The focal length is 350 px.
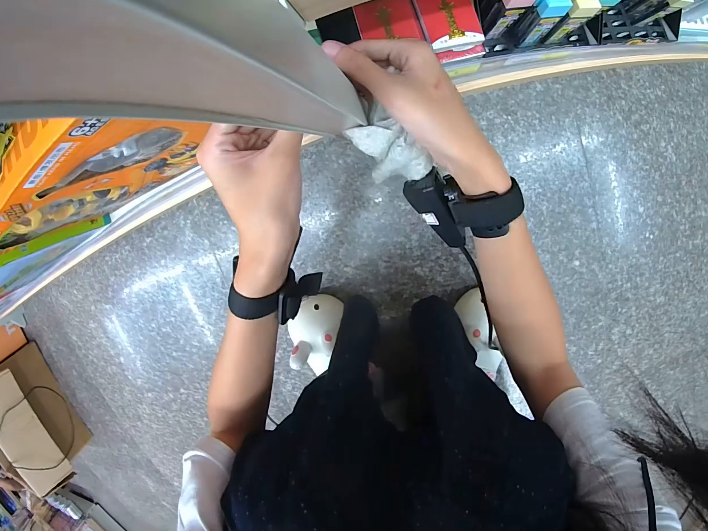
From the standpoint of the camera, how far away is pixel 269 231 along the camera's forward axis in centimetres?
21.8

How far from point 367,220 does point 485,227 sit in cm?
28.3

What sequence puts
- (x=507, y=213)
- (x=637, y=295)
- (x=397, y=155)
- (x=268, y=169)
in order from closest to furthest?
(x=268, y=169)
(x=507, y=213)
(x=397, y=155)
(x=637, y=295)

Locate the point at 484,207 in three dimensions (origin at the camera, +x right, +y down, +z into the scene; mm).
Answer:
(92, -41, 234)

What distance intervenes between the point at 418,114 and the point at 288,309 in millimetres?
170

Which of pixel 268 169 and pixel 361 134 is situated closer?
pixel 268 169

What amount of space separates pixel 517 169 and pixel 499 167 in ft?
0.884

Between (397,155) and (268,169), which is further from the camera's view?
(397,155)

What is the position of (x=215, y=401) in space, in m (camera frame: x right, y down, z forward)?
(-0.132, 0.128, 0.294)

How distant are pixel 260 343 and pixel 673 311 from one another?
0.725m

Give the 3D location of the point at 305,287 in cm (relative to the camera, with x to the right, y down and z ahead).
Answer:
(-4.0, 1.8, 28.5)

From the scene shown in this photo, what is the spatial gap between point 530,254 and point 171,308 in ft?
2.015

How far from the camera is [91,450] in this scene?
0.870 meters

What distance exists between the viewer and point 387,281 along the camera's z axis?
1.734 feet

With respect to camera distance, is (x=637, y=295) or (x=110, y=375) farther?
(x=110, y=375)

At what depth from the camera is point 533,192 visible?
0.449m

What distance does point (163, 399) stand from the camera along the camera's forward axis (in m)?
0.691

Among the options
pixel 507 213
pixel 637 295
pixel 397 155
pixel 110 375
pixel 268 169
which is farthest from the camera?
pixel 110 375

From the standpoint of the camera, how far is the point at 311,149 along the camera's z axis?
0.483m

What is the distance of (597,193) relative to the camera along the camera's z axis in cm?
43.3

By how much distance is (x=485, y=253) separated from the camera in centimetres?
26.9

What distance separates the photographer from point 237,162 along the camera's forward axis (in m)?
0.203

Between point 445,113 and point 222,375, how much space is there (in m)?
0.273
